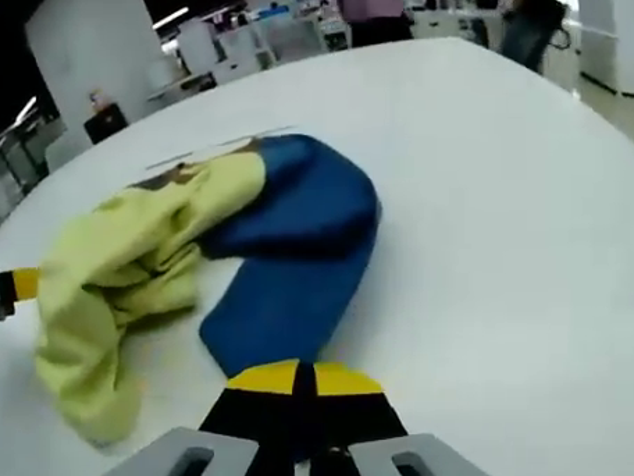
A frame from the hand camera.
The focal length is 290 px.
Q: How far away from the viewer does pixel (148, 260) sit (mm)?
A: Estimated at 184mm.
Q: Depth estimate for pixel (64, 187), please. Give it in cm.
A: I'd estimate 68.8cm.
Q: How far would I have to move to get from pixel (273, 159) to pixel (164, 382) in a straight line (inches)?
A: Best guess: 7.8in.
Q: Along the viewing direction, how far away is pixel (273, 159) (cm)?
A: About 25.3cm.
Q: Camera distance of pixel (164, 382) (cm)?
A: Pixel (164, 382) sits about 14.7cm away.
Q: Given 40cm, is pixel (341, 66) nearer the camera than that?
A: No.
